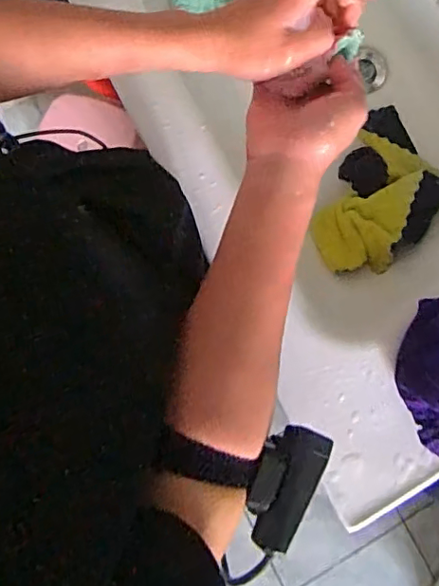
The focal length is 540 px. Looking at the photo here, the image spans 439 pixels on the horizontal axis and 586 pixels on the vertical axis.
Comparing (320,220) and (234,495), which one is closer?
(234,495)

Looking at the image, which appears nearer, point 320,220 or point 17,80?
point 17,80

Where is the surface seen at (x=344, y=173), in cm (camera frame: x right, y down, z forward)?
(14.8, -14.2, 60.4)

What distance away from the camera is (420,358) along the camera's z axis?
45.7 cm

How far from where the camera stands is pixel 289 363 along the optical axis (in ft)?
1.721

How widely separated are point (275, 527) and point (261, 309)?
5.05 inches

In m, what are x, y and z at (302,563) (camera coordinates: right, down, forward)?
(0.201, 0.557, 1.310)

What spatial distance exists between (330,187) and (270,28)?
0.923 ft

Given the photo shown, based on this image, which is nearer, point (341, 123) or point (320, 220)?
point (341, 123)

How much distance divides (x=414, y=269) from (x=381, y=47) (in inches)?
11.30

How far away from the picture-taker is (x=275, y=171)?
372 mm

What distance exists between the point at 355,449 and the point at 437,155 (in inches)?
12.60

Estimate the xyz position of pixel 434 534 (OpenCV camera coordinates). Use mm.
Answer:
(481, 507, 1250)

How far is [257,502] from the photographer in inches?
14.36

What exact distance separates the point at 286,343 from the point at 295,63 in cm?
26.7

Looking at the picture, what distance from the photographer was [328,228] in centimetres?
57.0

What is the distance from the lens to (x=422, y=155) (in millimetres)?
574

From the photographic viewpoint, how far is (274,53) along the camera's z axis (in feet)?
1.198

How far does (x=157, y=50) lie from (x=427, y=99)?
353 millimetres

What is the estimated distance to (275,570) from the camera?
1.349 metres

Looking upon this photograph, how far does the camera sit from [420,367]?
456 millimetres
